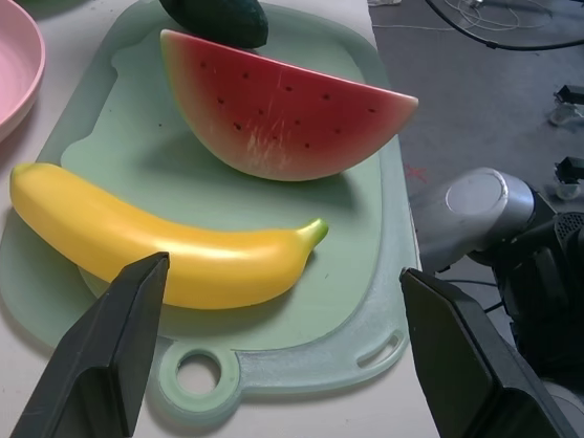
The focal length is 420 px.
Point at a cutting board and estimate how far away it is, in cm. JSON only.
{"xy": [157, 199], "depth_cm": 22.7}
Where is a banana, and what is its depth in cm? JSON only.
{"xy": [198, 252], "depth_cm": 17.5}
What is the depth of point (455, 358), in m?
0.092
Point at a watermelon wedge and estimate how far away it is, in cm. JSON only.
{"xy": [282, 115], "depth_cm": 21.3}
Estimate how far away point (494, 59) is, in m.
1.715
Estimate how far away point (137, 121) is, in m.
0.259
